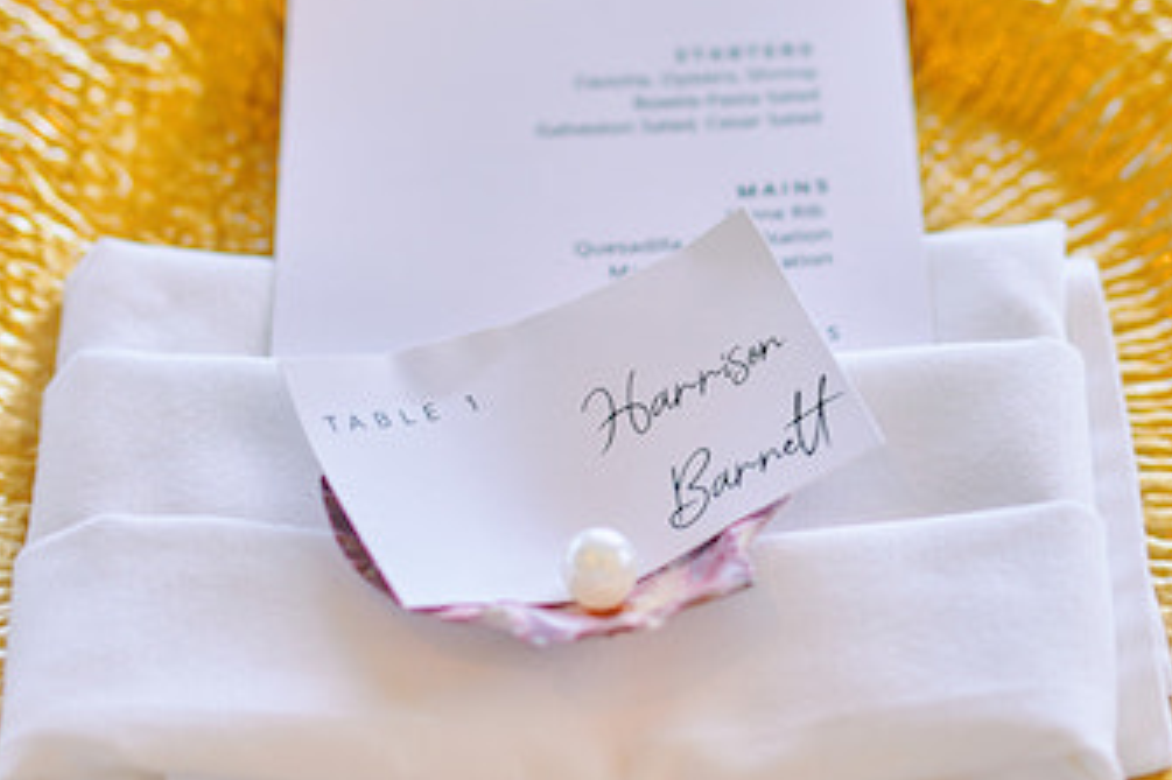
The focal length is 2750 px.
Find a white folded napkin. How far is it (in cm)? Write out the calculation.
Location: (592, 739)
Edge pixels: (15, 613), (1149, 592)
Span in pixels = sqrt((1149 - 15)**2 + (613 - 592)**2) = 1134 px
Actual span ~ 17.4 cm
Depth = focal length * actual span / span in pixels = 2750 * 17.4 / 1134 = 42.2 cm
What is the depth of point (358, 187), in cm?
50.3
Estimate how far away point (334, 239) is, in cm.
49.6
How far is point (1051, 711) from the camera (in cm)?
41.1
